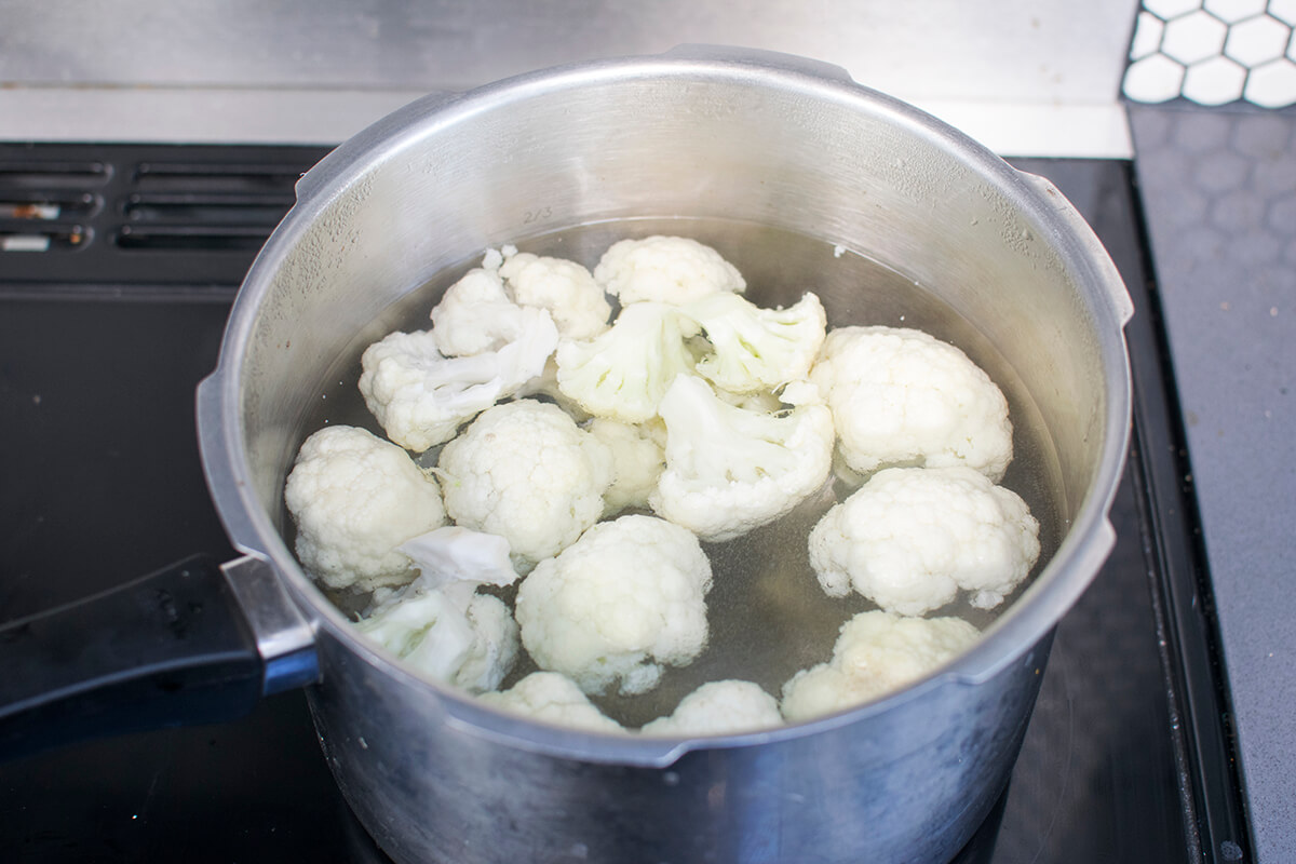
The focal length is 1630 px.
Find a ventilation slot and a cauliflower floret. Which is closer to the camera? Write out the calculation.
Ventilation slot: at (203, 206), depth ~ 55.3 cm
Cauliflower floret: at (927, 540), depth ~ 42.9 cm
Comparison: 42.9 < 55.3
Closer to the camera: cauliflower floret
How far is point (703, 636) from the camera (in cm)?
43.4
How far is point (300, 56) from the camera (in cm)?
58.0
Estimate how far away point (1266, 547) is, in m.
0.507
